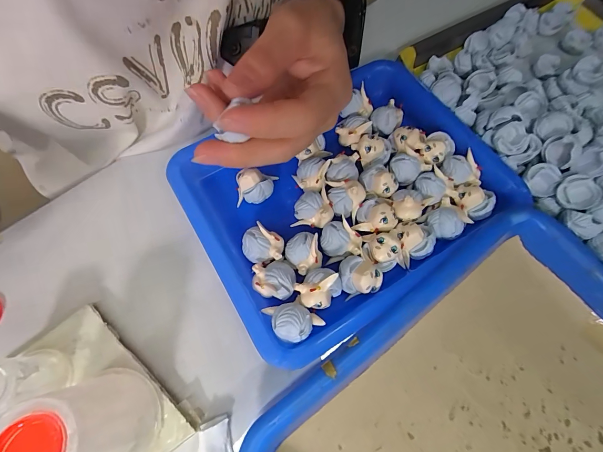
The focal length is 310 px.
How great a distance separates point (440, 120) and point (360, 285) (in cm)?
15.2

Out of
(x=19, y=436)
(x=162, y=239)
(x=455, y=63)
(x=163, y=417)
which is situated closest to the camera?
(x=19, y=436)

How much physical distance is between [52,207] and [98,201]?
0.036 meters

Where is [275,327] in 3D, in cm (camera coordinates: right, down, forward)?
(-1.6, 6.0, 18.8)

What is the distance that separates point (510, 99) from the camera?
0.260 metres

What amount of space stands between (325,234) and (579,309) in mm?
180

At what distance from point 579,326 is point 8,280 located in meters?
0.395

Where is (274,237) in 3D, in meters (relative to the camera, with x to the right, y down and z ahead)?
(-0.018, 0.008, 0.211)

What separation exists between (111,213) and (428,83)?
0.281 metres

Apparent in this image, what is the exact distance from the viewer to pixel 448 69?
0.284 meters

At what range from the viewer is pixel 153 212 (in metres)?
0.244

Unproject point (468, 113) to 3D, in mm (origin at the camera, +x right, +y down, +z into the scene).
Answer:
(136, -92, 256)

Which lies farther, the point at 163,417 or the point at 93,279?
the point at 93,279

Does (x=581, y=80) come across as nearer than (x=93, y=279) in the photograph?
No

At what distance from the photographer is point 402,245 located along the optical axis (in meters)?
0.211

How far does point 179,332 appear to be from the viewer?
8.22 inches

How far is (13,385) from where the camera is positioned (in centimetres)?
15.8

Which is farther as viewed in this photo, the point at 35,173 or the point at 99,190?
the point at 35,173

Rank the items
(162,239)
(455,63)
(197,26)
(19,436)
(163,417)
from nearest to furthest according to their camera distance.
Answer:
1. (19,436)
2. (163,417)
3. (197,26)
4. (162,239)
5. (455,63)

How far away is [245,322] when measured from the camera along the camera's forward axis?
0.189 meters

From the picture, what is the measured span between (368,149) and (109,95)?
181 mm

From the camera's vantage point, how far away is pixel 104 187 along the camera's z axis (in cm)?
25.2

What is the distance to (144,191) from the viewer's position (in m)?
0.251
